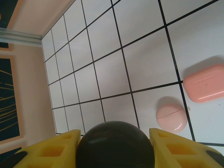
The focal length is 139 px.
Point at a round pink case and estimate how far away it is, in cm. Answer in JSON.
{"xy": [171, 117], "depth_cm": 22.3}
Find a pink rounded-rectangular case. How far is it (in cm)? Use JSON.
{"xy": [203, 84], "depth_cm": 18.9}
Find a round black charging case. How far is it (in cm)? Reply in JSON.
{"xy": [116, 147], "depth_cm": 7.7}
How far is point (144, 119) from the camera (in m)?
0.278
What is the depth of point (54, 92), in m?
0.545
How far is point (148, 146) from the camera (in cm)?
8.2
